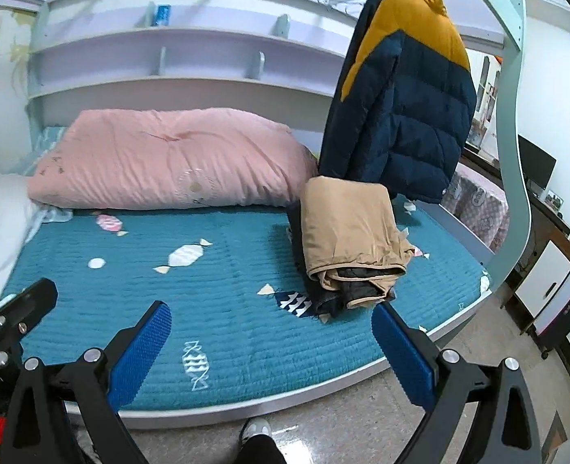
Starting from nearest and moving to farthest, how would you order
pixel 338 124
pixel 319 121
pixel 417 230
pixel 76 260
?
pixel 76 260 → pixel 338 124 → pixel 417 230 → pixel 319 121

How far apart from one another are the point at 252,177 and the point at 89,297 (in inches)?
21.64

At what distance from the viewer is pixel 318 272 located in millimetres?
498

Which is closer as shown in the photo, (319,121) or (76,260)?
(76,260)

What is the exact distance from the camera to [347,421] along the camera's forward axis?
0.688 meters

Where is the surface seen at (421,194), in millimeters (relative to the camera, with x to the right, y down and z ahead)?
(518, -142, 846)

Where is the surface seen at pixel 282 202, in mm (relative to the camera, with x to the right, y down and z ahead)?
(-7, -97, 809)

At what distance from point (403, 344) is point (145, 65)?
51.85 inches

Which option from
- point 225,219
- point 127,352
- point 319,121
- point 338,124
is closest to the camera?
point 127,352

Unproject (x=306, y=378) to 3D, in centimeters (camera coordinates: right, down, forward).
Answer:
(4.3, 27.2, 41.2)

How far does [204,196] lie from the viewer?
70.9 centimetres

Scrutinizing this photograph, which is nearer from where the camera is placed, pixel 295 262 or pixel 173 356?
pixel 173 356

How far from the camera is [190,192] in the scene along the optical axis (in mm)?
687

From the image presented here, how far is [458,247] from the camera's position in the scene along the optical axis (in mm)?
896

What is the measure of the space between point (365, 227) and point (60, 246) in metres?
0.815

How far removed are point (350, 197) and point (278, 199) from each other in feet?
0.886

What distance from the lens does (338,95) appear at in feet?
2.329

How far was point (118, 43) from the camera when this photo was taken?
2.357 ft

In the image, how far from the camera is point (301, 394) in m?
0.424

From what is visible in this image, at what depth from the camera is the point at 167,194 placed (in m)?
0.663

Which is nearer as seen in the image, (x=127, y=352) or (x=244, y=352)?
(x=127, y=352)

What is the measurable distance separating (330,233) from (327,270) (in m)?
0.078

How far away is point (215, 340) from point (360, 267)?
32.2 cm
